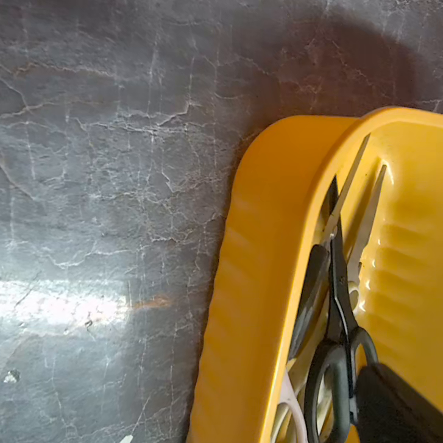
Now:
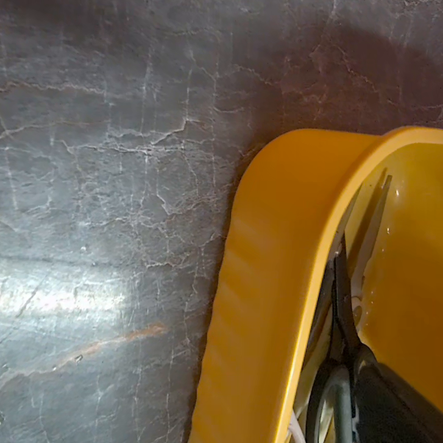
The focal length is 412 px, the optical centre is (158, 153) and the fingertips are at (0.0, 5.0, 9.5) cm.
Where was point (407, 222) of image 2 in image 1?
[399, 208]
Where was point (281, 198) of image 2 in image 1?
[275, 175]
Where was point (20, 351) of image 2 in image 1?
[36, 312]
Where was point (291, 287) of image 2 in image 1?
[282, 261]
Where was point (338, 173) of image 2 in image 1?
[323, 150]
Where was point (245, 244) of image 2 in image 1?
[245, 223]
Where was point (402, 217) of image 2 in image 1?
[395, 204]
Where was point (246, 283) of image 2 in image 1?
[246, 259]
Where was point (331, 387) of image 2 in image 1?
[328, 367]
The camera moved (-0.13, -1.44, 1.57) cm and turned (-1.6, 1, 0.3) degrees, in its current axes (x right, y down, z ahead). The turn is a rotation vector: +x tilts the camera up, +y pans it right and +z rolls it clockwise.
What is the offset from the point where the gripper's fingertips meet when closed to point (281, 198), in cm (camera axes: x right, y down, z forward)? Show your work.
In image 1: (275, 175)
Lens distortion: small
Corrected for the turn = (275, 175) rotated by (1.6, -1, -0.3) degrees = (267, 163)
Parallax in y = 163 - 198 = -35 px
Pixels from centre = 163 - 153 = 10 px
Depth = (focal length * move down - pixels from centre * move ahead) / parallax = (412 * (-1.44) - 10 * 1.57) / (-35) = (-593.28 - 15.7) / (-35) = -608.98 / (-35) = 17.4 cm
Right of the camera = (x - centre x) * depth / focal length = (281 - 158) * 17.4 / 412 = 5.2 cm
Down from the camera = (y - centre y) * depth / focal length = (198 - 153) * 17.4 / 412 = 1.9 cm
From the fingertips = (right, down, depth) - fingertips = (5.2, 1.9, 17.4) - (0.0, 5.0, 9.5) = (5.2, -3.1, 7.9) cm
Is that point where the fingertips would close? no
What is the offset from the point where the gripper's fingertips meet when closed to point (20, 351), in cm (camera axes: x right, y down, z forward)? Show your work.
In image 1: (36, 312)
Lens distortion: small
Corrected for the turn = (36, 312) rotated by (1.6, -1, -0.3) degrees = (30, 300)
Parallax in y = 300 - 351 = -51 px
Pixels from centre = 300 - 153 = 147 px
Depth = (focal length * move down - pixels from centre * move ahead) / parallax = (412 * (-1.44) - 147 * 1.57) / (-51) = (-593.28 - 230.79) / (-51) = -824.07 / (-51) = 16.2 cm
Right of the camera ~ -5.4 cm
Down from the camera ~ 7.3 cm
From the fingertips = (right, down, depth) - fingertips = (-5.4, 7.3, 16.2) - (0.0, 5.0, 9.5) = (-5.4, 2.3, 6.7) cm
Is that point where the fingertips would close? no
